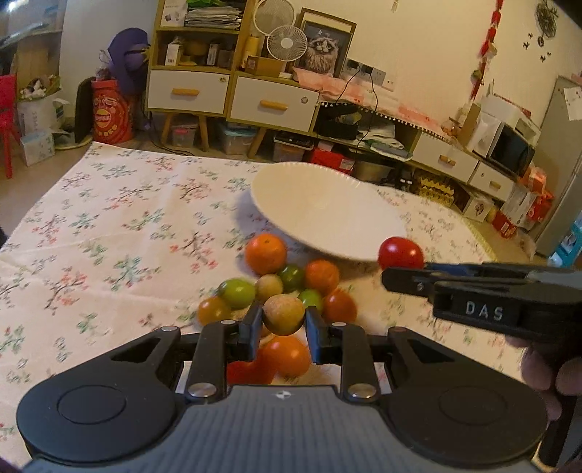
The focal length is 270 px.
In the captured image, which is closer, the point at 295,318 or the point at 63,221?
the point at 295,318

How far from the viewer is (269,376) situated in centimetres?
18.2

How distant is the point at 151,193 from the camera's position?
1.095 feet

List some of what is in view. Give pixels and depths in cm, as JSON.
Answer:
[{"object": "small fruit", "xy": [283, 315], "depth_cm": 14.0}]

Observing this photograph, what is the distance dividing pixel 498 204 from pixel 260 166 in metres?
1.868

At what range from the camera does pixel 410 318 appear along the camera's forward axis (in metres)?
0.274

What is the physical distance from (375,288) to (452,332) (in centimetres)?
11.4

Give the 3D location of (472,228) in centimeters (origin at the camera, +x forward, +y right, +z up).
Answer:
(52.0, 44.3, 4.9)

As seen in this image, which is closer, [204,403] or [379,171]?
[204,403]

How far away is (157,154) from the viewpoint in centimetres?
42.7

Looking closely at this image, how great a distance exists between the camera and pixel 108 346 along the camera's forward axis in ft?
0.588

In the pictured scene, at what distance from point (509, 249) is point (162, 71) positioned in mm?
2242

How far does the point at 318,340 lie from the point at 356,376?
3.6cm

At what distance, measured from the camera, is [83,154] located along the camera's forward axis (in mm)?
995

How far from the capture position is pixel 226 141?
119.8cm

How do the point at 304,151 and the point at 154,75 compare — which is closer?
the point at 154,75

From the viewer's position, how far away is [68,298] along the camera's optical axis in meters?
0.194

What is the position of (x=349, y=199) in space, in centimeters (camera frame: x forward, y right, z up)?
(40.0, 10.1, 7.5)
